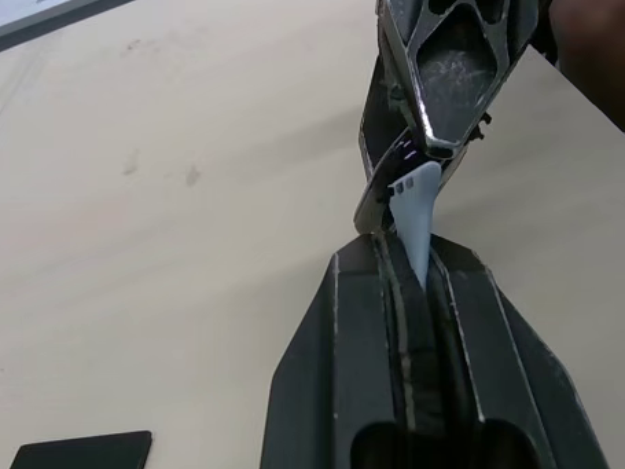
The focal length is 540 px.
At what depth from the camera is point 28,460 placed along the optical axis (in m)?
0.20

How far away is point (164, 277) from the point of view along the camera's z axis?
254 millimetres

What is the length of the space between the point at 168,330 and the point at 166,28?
1.237ft

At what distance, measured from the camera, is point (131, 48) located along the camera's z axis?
0.50 m

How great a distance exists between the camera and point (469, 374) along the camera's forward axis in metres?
0.06

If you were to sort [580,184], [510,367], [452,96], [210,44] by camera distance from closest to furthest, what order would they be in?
[510,367] < [452,96] < [580,184] < [210,44]

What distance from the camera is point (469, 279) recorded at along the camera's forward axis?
70 millimetres

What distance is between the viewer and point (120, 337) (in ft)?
0.77

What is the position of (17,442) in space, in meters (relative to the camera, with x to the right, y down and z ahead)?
(-0.111, 0.078, 0.214)

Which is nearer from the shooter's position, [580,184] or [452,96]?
[452,96]

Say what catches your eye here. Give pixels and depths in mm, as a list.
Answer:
- pale blue-grey strap (412, 202): 78 mm

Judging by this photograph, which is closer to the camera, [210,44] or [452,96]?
[452,96]

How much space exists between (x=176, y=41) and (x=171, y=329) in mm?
331

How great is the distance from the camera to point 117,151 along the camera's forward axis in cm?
35.9

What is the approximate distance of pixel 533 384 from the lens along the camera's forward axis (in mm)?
60

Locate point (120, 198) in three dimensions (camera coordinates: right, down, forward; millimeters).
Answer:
(-109, -21, 315)

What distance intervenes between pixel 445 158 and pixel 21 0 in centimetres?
113.6

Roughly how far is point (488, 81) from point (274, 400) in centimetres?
6.3
